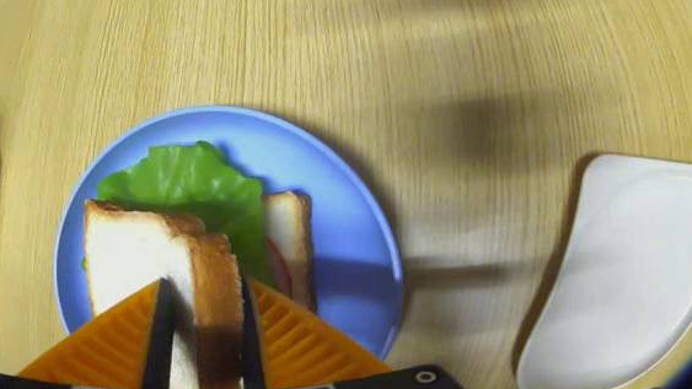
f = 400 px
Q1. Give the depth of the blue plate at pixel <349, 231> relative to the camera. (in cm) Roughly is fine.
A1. 19 centimetres

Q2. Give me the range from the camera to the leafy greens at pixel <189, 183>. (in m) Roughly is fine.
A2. 0.20 metres

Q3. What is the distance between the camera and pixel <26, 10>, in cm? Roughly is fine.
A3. 29 centimetres

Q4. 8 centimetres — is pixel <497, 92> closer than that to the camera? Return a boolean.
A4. false

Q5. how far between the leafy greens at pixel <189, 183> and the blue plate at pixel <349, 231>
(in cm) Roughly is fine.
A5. 9 centimetres

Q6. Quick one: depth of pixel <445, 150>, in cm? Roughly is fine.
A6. 20 centimetres

